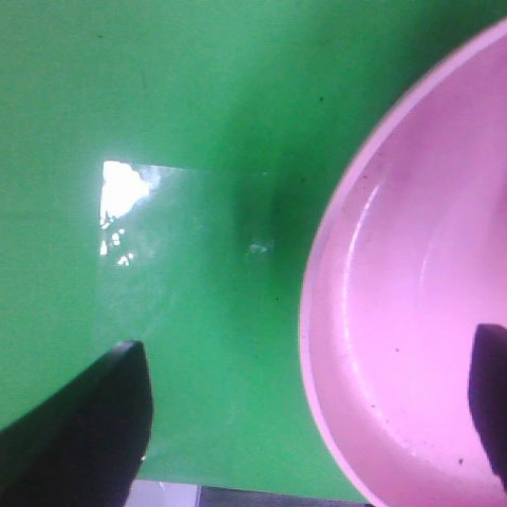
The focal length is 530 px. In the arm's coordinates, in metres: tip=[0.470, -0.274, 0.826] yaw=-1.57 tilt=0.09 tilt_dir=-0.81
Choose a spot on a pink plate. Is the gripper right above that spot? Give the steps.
Pink plate: at (439, 235)
Going straight down, the gripper lands at: (283, 276)
Offset right in the image ≈ 0.051 m
Offset up in the image ≈ 0.015 m
Image right, in the arm's axes = (cos(yaw), sin(yaw)) = (cos(-1.57), sin(-1.57)) = (0.001, -1.000)
Image up, in the arm's axes = (-sin(yaw), cos(yaw)) = (1.000, 0.001)
Move = offset right * image right + offset up * image up = 0.051 * (0.001, -1.000) + 0.015 * (1.000, 0.001) = (0.015, -0.051) m
New position = tip + move = (0.470, -0.274) + (0.015, -0.051) = (0.485, -0.325) m
Length of the move = sqrt(0.015^2 + (-0.051)^2) = 0.053 m
Lined up (within 0.02 m)? 0.053 >= 0.02, so no
